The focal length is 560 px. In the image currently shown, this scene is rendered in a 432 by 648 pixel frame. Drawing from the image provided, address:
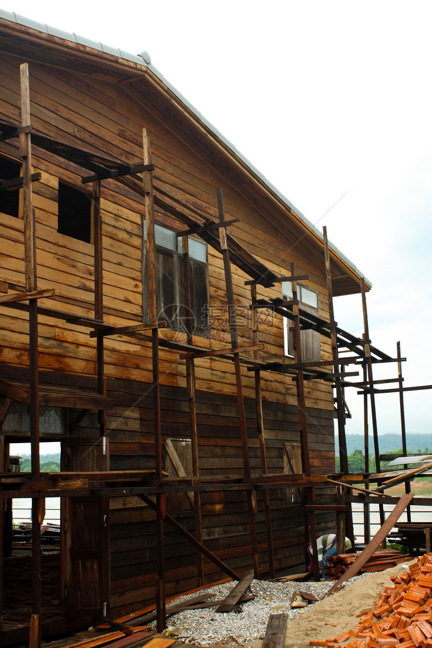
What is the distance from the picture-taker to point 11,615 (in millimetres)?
8141

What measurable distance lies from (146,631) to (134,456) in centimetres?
272

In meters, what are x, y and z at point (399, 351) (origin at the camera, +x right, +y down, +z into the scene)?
(5.28, 0.80, 16.16)

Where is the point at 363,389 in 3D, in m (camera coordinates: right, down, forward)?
(4.35, 1.91, 16.52)

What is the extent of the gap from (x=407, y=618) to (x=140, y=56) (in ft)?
32.3

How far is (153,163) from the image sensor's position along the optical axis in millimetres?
11219

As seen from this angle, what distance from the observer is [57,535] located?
15773mm

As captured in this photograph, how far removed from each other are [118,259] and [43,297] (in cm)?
379

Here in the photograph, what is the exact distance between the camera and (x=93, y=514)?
802cm

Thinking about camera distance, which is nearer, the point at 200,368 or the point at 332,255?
the point at 200,368

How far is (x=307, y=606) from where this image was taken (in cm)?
807

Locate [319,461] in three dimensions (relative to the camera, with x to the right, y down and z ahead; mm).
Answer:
(2772, 3703, 15086)

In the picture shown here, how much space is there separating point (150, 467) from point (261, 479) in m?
1.90

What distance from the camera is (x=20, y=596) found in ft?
31.1

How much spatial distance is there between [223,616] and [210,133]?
30.3ft

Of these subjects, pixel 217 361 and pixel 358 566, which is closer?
pixel 358 566

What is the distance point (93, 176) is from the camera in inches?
340

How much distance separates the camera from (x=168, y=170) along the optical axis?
451 inches

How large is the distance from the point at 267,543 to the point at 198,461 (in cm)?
272

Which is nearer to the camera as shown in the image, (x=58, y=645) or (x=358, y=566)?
(x=58, y=645)

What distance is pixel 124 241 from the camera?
998cm

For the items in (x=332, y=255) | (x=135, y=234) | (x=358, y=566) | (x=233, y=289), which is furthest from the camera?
(x=332, y=255)

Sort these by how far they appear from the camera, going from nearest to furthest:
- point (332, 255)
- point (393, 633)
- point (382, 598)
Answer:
point (393, 633) → point (382, 598) → point (332, 255)
